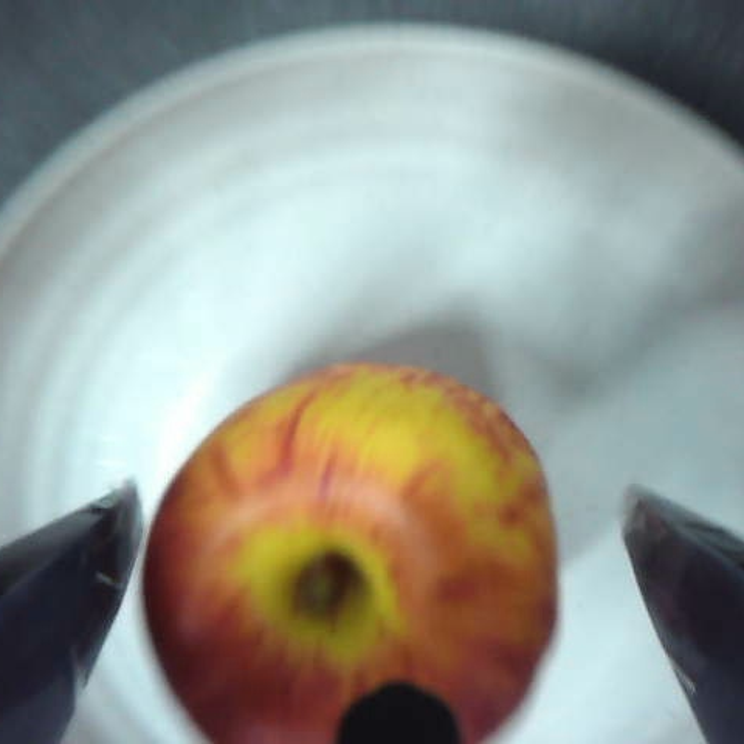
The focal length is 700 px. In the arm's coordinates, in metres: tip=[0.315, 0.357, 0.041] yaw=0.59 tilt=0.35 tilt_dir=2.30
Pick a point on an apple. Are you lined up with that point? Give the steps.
Apple: at (352, 538)
Spot straight below the gripper: (386, 505)
Error right in the image ≈ -0.003 m
Error up in the image ≈ 0.004 m
Image right, in the arm's axes = (cos(yaw), sin(yaw)) = (cos(0.59), sin(0.59)) = (0.831, 0.556)
Image up, in the arm's axes = (-sin(yaw), cos(yaw)) = (-0.556, 0.831)
Move = error right × image right + error up × image up = -0.003 × (0.831, 0.556) + 0.004 × (-0.556, 0.831) = (-0.005, 0.002) m
Target = tip + move = (0.315, 0.357) + (-0.005, 0.002) = (0.310, 0.359) m
Distance to move = √((-0.005)² + 0.002²) = 0.005 m
Lined up (within 0.02 m)? 0.005 < 0.02, so yes
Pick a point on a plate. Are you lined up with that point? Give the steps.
Plate: at (473, 205)
Spot straight below the gripper: (386, 505)
Error right in the image ≈ 0.017 m
Error up in the image ≈ 0.061 m
Image right, in the arm's axes = (cos(yaw), sin(yaw)) = (cos(0.59), sin(0.59)) = (0.831, 0.556)
Image up, in the arm's axes = (-sin(yaw), cos(yaw)) = (-0.556, 0.831)
Move = error right × image right + error up × image up = 0.017 × (0.831, 0.556) + 0.061 × (-0.556, 0.831) = (-0.020, 0.060) m
Target = tip + move = (0.315, 0.357) + (-0.020, 0.060) = (0.295, 0.417) m
Distance to move = √((-0.020)² + 0.060²) = 0.063 m
Lined up (within 0.02 m)? 0.063 ≥ 0.02, so no
